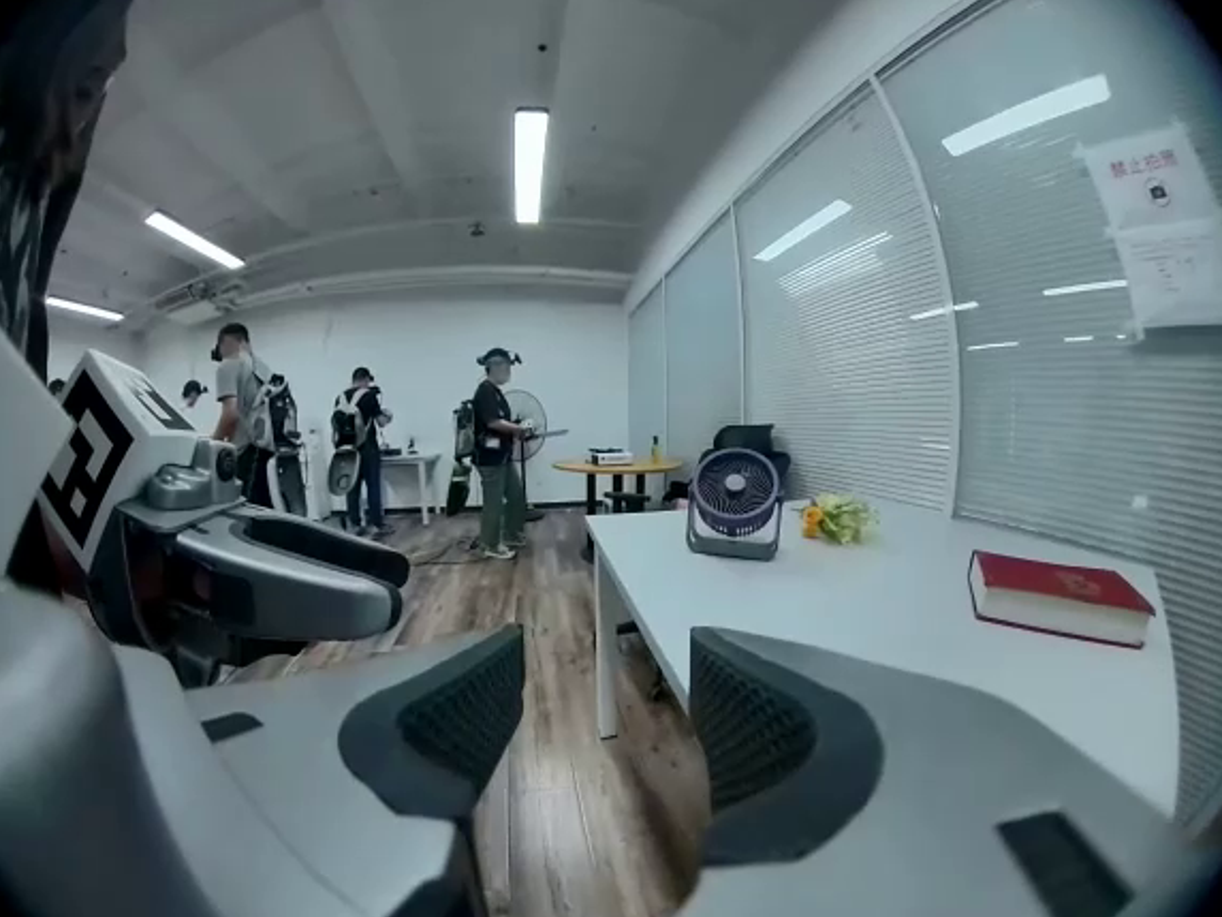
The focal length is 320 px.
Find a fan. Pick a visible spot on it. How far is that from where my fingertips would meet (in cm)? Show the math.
Where the fingertips would meet: at (578, 625), depth ≈ 10.7 cm
Fan: at (733, 488), depth ≈ 54.6 cm
Forward = object depth - fingertip depth = 54.6 - 10.7 = 43.9 cm
Right of the fingertips ≈ 24.6 cm
Down from the fingertips ≈ -2.7 cm
Total distance = √(forward² + right² + down²) = √(43.9² + 24.6² + (-2.7)²) = 50.4 cm
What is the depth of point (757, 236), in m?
1.428
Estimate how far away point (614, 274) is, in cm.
335.0
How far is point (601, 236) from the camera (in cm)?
340.1
